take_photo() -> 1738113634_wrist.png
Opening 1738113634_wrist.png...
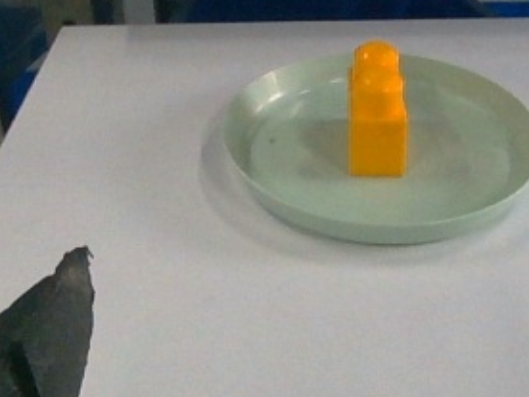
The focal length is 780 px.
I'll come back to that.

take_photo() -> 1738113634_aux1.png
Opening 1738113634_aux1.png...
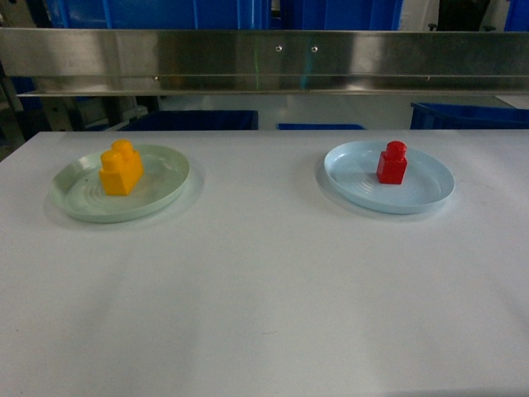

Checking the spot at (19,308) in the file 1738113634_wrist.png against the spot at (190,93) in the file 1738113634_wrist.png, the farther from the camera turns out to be the spot at (190,93) in the file 1738113634_wrist.png.
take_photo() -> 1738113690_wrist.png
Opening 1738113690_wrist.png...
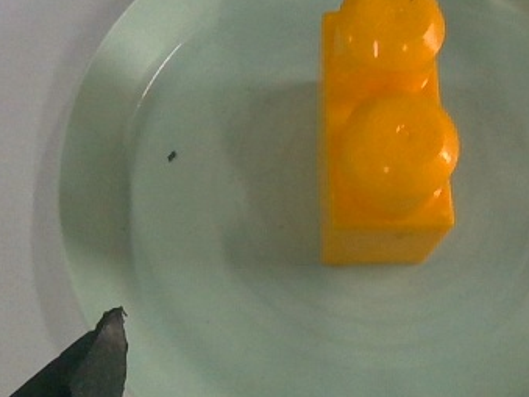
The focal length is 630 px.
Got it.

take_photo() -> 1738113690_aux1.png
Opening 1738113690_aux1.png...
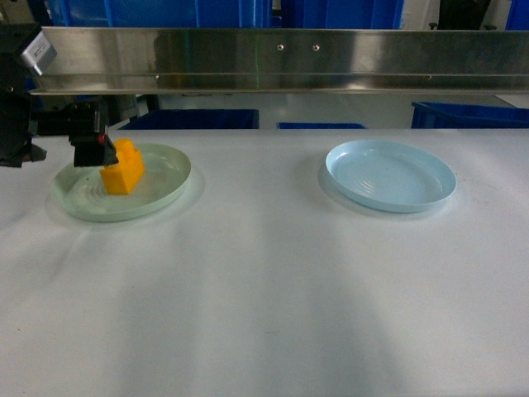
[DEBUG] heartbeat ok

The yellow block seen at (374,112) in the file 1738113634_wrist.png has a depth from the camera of 389 millimetres.
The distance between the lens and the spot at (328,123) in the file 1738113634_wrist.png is 471 millimetres.
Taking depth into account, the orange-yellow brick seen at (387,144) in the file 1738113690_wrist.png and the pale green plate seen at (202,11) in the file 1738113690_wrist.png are 103 millimetres apart.
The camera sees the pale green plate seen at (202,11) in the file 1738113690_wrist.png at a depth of 216 millimetres.
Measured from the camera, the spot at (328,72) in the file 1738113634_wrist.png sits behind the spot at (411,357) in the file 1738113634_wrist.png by 176 millimetres.
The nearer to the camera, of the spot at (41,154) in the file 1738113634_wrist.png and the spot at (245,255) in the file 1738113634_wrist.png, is the spot at (245,255) in the file 1738113634_wrist.png.
